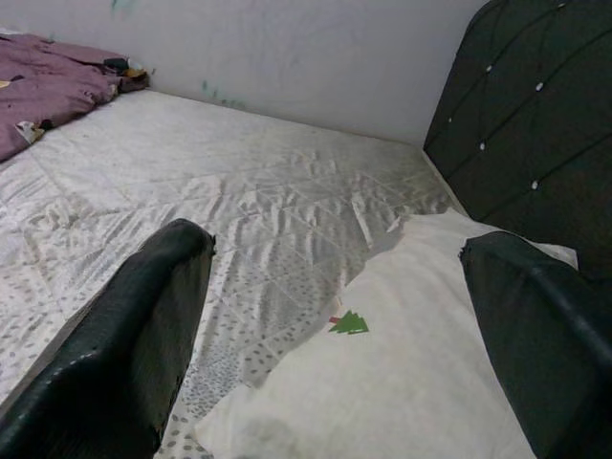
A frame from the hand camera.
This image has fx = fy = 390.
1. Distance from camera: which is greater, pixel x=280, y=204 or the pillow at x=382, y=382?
pixel x=280, y=204
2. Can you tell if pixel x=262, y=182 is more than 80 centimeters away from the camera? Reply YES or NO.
YES
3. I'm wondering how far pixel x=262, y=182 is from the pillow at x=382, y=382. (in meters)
approximately 0.68 meters
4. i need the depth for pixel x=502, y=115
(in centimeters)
approximately 98 centimeters
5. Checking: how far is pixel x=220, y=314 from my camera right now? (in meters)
approximately 0.57 meters
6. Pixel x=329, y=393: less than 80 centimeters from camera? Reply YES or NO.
YES
